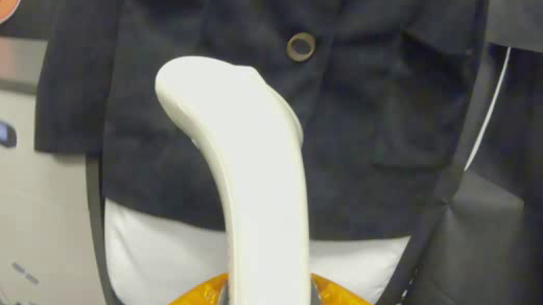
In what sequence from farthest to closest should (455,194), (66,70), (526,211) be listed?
1. (455,194)
2. (526,211)
3. (66,70)

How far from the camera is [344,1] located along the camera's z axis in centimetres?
28.8

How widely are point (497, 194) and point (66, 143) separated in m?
0.990

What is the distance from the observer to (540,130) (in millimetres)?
658

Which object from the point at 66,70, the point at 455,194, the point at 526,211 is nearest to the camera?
the point at 66,70

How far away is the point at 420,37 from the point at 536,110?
0.652 metres

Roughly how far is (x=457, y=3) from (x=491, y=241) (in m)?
0.795

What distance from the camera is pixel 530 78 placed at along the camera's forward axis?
0.679 meters

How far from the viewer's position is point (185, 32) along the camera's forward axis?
11.47 inches

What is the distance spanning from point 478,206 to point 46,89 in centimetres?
104.5

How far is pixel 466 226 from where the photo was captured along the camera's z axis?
0.877 m

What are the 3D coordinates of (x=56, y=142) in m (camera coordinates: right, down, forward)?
(-0.229, -0.010, 0.307)

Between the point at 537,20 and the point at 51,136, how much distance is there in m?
0.979

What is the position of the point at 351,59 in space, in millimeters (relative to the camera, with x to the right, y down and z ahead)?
(77, -103, 308)

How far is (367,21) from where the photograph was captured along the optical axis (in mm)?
293

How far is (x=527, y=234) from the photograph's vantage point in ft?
2.165

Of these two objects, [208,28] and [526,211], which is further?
[526,211]

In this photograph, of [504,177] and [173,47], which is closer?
[173,47]

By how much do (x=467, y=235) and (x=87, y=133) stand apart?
1.010m

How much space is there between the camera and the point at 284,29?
0.951ft

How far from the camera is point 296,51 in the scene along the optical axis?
0.294 m

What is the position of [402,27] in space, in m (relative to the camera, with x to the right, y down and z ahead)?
(0.133, -0.145, 0.301)

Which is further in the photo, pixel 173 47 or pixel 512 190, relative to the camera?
pixel 512 190
